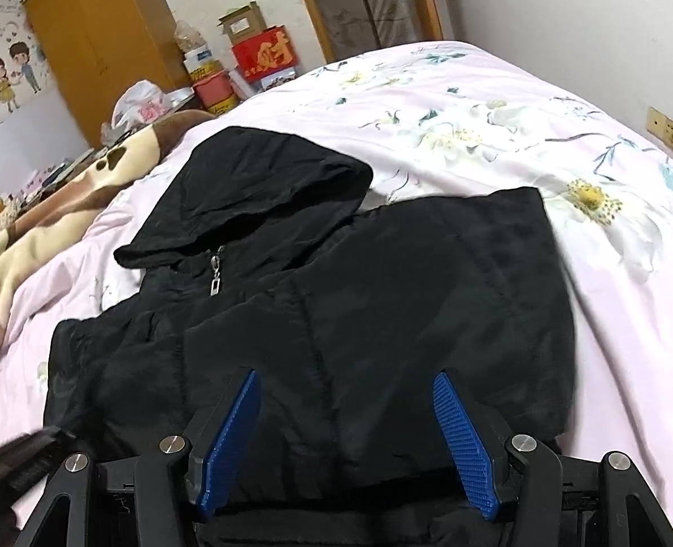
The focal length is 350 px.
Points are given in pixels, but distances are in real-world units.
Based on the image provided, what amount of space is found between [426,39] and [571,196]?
2851 mm

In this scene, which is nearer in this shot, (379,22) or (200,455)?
(200,455)

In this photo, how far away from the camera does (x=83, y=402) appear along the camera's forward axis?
189 mm

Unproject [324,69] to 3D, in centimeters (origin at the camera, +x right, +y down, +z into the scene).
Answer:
(-3.9, -60.7, 90.6)

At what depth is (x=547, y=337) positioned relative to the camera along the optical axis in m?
0.16

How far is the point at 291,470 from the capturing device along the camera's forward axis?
0.504 feet

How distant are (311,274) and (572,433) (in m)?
0.19

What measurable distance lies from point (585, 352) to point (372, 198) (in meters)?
0.26

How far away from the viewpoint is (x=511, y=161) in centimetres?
29.6

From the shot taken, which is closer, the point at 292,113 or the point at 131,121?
the point at 292,113

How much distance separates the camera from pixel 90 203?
0.73 meters

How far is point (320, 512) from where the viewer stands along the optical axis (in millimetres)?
159

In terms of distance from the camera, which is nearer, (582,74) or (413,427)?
(413,427)

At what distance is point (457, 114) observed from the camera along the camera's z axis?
413 millimetres

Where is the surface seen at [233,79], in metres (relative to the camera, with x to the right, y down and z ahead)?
(-0.742, -1.383, 2.122)

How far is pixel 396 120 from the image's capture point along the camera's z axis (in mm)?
486

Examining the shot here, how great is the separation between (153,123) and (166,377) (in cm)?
93.8
